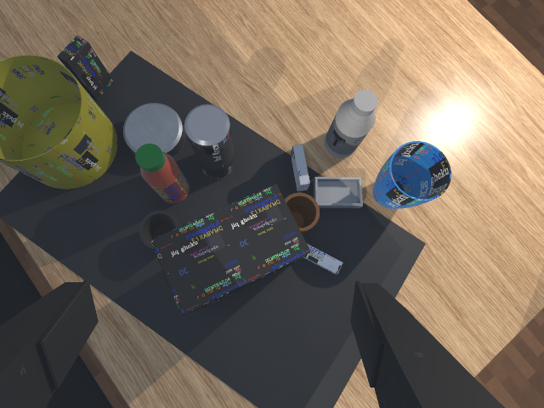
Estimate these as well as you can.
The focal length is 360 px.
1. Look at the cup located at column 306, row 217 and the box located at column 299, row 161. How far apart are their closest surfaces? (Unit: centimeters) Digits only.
2
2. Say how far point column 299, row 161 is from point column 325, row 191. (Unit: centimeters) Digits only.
6
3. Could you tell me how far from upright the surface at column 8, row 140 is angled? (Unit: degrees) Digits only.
0
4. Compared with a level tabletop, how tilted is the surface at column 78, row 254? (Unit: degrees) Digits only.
0
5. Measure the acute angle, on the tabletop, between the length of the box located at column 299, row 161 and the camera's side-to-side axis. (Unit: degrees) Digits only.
81
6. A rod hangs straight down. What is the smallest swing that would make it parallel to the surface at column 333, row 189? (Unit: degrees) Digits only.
90
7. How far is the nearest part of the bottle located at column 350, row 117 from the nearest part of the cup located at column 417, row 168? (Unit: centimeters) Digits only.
4
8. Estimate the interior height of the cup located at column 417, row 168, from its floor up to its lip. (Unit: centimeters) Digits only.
10
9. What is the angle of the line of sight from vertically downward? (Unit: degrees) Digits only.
14
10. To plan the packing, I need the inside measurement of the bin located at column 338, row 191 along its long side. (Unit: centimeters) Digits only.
6
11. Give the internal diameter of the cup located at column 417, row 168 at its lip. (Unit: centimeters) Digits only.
7
